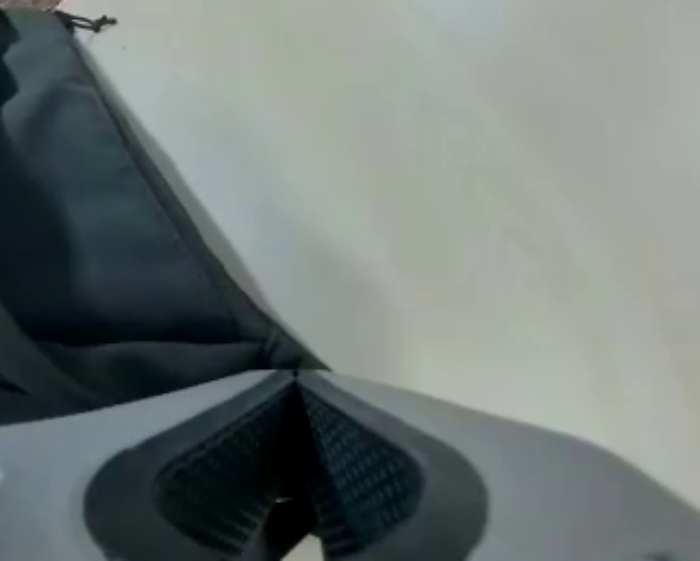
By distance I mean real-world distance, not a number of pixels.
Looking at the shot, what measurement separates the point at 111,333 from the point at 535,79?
0.241 metres

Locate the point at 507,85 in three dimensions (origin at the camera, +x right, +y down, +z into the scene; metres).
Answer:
(0.088, -0.099, 0.150)

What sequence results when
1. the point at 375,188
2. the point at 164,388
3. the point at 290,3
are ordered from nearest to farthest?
1. the point at 164,388
2. the point at 375,188
3. the point at 290,3

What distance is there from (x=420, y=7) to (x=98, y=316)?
10.03 inches

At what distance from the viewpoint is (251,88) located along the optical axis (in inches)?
6.47

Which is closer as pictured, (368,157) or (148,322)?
(148,322)

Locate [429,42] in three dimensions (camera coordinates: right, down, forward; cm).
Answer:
(5.2, -13.7, 16.2)

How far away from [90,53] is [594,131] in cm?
38.7

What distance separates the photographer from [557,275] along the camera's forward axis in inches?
5.10

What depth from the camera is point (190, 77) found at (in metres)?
0.172

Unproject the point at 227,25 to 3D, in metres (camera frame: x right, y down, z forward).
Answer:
(-0.087, -0.186, 0.183)

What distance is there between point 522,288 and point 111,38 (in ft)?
1.196

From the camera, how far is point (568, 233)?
0.131 m

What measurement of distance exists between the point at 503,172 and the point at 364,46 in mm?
112

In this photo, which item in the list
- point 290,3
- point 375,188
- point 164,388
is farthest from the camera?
point 290,3

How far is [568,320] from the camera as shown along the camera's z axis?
0.126 m

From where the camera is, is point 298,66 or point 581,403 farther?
point 298,66

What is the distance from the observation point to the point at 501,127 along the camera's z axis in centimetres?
14.5

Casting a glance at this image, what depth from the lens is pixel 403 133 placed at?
14.9 centimetres

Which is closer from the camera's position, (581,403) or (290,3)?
(581,403)

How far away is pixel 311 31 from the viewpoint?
0.568 feet

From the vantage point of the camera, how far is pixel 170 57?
18.0 centimetres

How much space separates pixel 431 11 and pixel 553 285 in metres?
0.181
